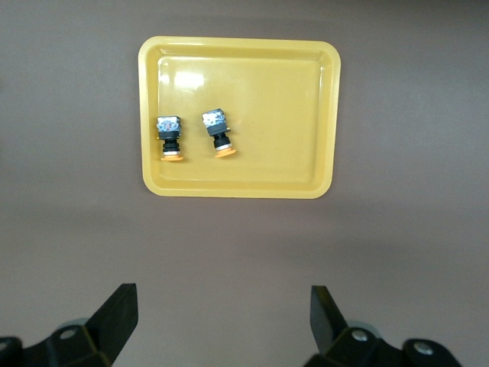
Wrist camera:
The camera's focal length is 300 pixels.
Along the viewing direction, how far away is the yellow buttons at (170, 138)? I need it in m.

0.502 m

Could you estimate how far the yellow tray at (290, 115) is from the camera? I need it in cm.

52.8 cm

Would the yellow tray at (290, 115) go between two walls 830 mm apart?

yes

